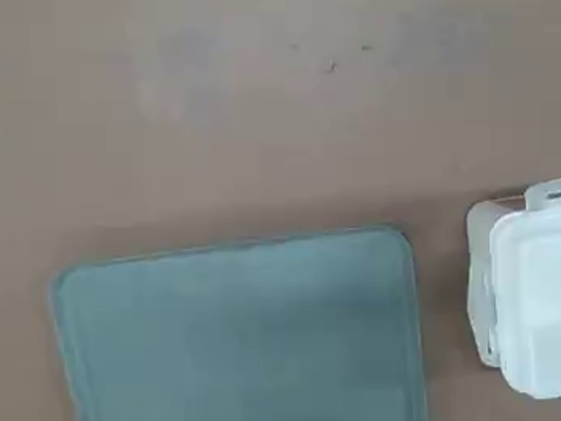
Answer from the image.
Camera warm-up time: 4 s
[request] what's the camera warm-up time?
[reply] The camera warm-up time is 4 s.
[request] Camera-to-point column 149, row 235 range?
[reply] Approximately 594 mm.
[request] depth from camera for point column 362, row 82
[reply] That's 566 mm.
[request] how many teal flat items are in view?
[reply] Just one
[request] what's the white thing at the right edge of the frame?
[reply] It looks like a white plastic container with a lid, partly cut off by the frame.
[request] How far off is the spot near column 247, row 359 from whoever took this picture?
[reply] Estimated at 604 mm.
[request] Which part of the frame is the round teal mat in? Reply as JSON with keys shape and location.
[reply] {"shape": "rectangular with rounded corners, not round", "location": "bottom, left of center"}
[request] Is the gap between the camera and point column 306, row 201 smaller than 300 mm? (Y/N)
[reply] N
